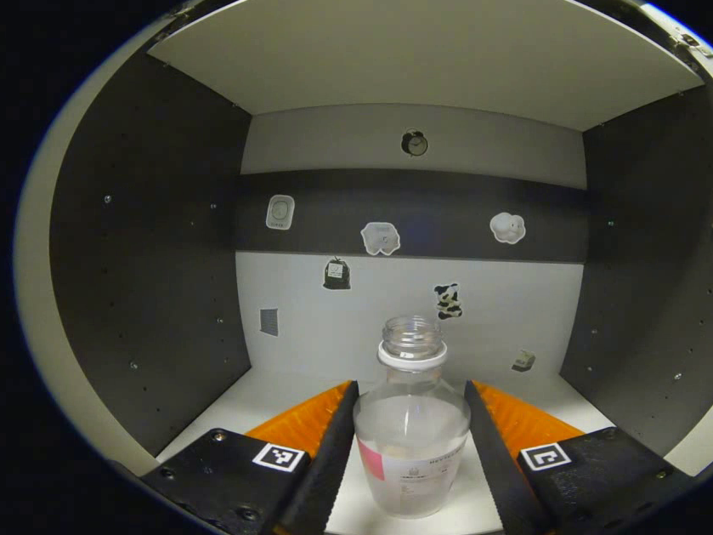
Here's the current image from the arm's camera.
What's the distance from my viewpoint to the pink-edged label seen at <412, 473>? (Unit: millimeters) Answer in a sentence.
Measured from the camera, the pink-edged label seen at <412, 473> is 93 mm away.
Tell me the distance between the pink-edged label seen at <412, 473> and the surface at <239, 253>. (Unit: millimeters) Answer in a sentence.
A string stretched from the pink-edged label seen at <412, 473> to the surface at <239, 253> would measure 349 mm.
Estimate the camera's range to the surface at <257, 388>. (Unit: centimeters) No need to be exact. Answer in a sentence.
From the lens, the surface at <257, 388> is about 33 cm away.
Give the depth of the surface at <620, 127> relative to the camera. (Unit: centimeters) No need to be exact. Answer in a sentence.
The surface at <620, 127> is at a depth of 16 cm.
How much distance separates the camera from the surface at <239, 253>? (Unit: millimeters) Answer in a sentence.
Relative to the camera, the surface at <239, 253> sits at a depth of 357 mm.
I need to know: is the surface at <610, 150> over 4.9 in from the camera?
Yes.
